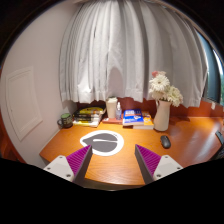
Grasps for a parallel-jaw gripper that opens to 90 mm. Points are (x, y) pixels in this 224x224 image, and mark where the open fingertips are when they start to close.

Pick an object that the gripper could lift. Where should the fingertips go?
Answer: [[160, 145], [171, 145]]

